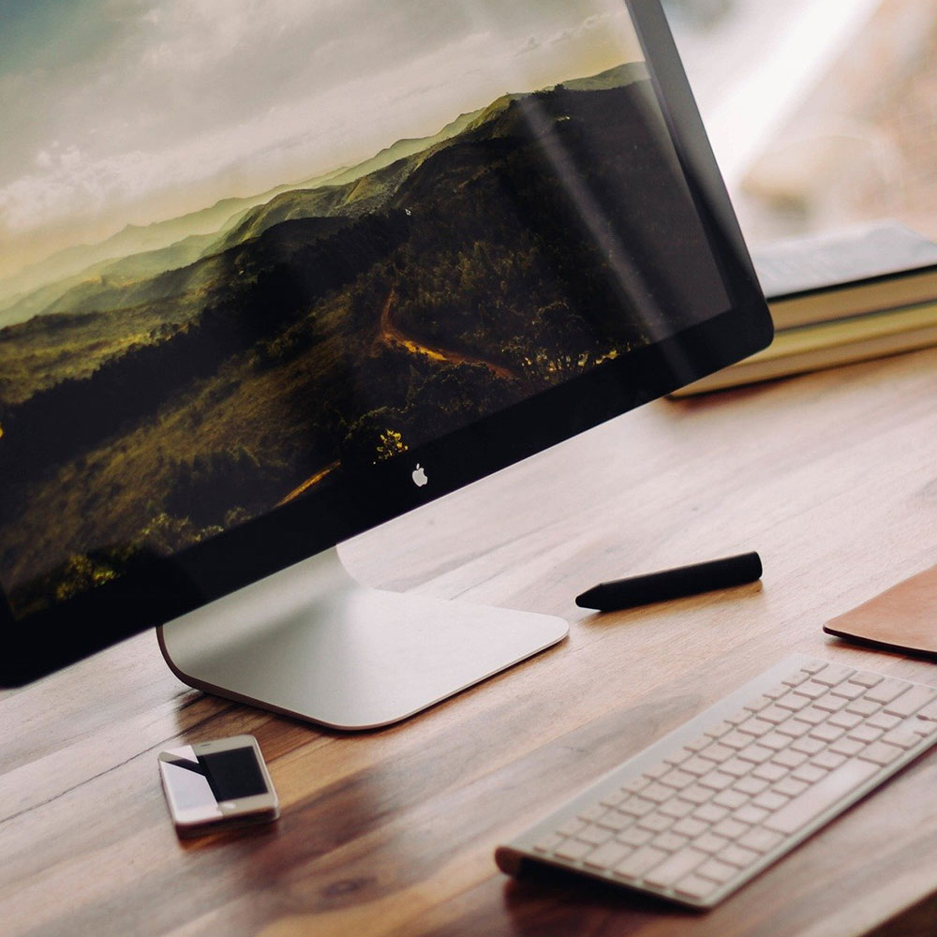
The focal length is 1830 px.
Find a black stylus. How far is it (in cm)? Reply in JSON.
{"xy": [672, 583], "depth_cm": 122.5}
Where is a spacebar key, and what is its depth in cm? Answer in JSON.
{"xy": [821, 796], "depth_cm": 94.2}
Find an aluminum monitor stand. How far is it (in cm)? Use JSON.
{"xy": [345, 646], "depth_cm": 118.7}
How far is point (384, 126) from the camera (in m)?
1.15
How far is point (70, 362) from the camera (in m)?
1.05
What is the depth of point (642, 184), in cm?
124.9
